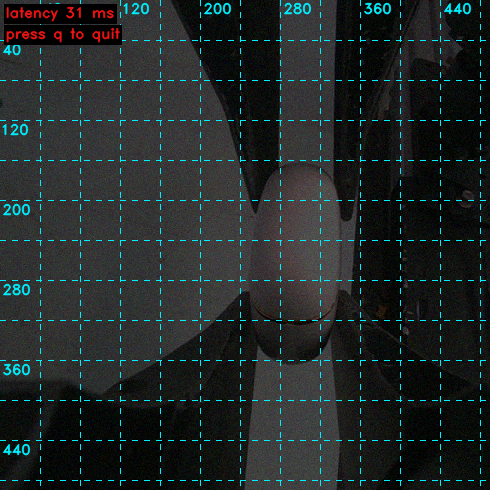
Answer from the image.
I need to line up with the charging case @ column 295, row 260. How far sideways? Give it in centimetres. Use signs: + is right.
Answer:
0.2
